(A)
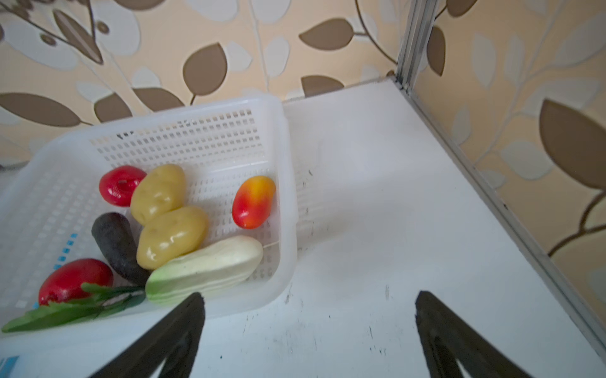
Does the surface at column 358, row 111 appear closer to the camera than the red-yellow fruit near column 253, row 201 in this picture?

no

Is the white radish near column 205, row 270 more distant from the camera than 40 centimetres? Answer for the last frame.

no

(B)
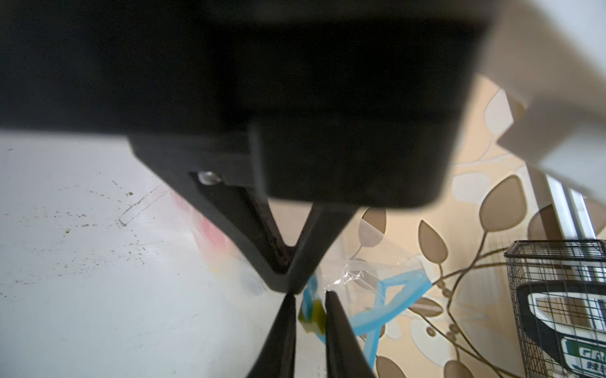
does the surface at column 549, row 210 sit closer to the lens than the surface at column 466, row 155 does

yes

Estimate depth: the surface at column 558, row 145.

The distance from the camera to the surface at column 558, row 145 is 4.9 centimetres.

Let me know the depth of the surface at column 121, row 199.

The distance between the lens and the surface at column 121, row 199 is 26.3 centimetres.

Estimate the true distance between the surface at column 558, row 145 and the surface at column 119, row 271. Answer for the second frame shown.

Straight-line distance, the surface at column 558, row 145 to the surface at column 119, row 271: 36.1 centimetres.

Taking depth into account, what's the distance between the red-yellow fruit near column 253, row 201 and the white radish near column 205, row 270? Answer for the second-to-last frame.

Going straight from the red-yellow fruit near column 253, row 201 to the white radish near column 205, row 270 covers 9.1 centimetres.

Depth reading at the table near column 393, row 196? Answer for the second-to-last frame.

From where the picture was taken, the table near column 393, row 196 is about 31.1 centimetres away.

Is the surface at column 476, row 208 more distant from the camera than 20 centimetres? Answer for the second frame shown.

yes

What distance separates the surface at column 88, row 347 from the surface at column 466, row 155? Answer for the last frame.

The vector from the surface at column 88, row 347 to the surface at column 466, row 155 has a length of 61.6 centimetres.

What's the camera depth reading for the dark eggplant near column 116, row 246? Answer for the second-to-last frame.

From the lens, the dark eggplant near column 116, row 246 is about 27.2 centimetres away.

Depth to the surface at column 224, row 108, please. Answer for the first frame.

Measured from the camera, the surface at column 224, row 108 is 31.9 centimetres away.

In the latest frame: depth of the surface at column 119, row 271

Seen from the camera, the surface at column 119, row 271 lies at a depth of 25.0 centimetres.

